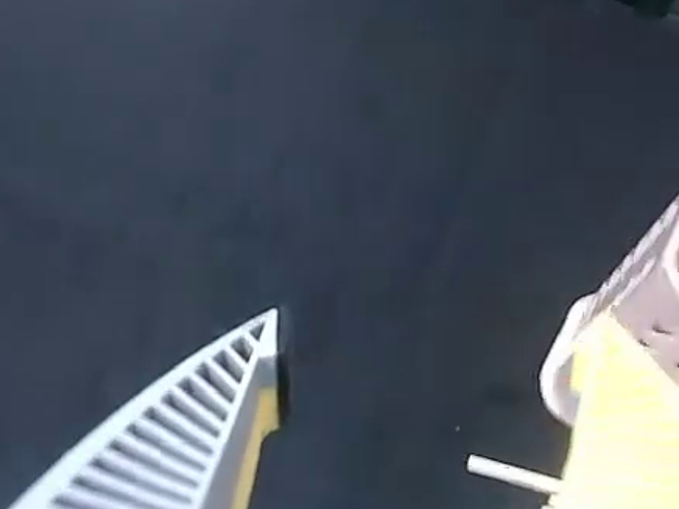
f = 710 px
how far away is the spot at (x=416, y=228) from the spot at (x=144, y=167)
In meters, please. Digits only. 0.163
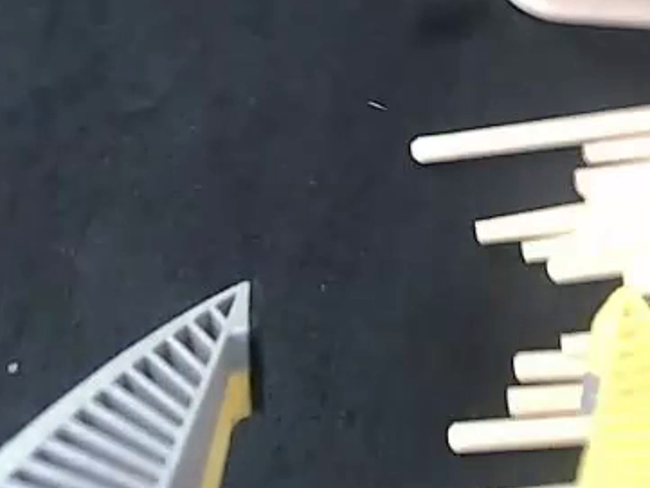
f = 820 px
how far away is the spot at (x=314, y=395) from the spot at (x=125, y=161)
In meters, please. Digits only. 0.076
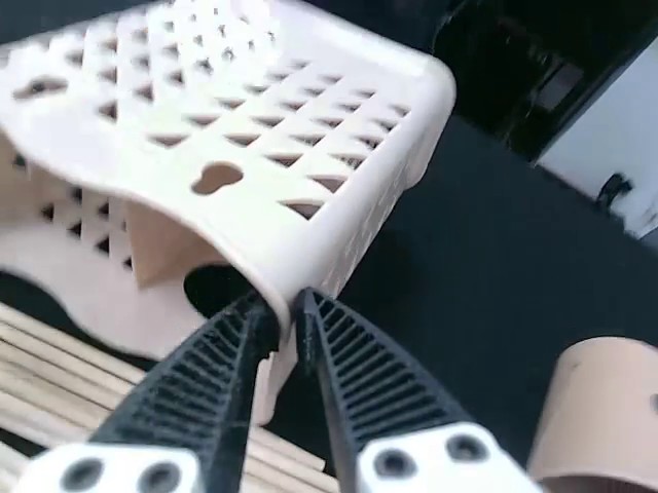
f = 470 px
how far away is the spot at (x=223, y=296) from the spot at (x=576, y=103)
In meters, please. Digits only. 1.316
